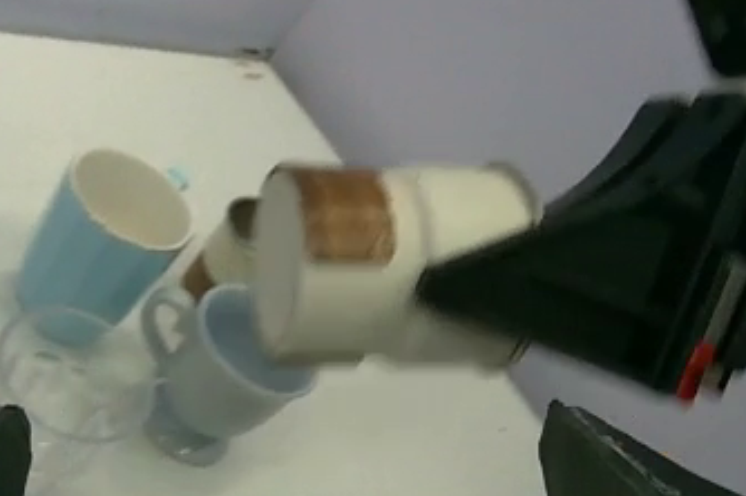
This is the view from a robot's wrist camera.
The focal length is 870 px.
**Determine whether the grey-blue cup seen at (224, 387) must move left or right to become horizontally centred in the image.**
right

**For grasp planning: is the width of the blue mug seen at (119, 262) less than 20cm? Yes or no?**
yes

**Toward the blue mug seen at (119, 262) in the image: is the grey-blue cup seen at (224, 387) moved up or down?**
up

